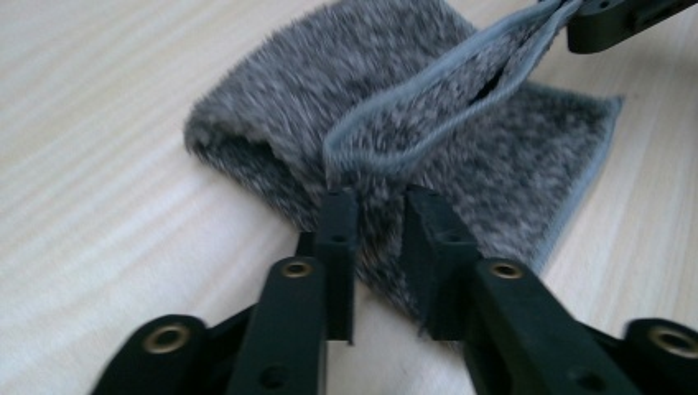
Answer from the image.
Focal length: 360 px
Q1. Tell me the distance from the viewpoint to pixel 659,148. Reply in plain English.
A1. Relative to the camera, pixel 659,148 sits at a depth of 0.189 m.

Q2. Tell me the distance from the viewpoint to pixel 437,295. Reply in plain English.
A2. Relative to the camera, pixel 437,295 sits at a depth of 0.077 m.

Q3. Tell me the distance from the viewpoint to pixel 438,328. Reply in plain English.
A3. Relative to the camera, pixel 438,328 sits at a depth of 0.079 m.

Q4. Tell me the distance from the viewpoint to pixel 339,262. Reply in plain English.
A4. Relative to the camera, pixel 339,262 sits at a depth of 0.076 m.

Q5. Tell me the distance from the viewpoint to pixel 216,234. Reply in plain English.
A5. Relative to the camera, pixel 216,234 sits at a depth of 0.138 m.

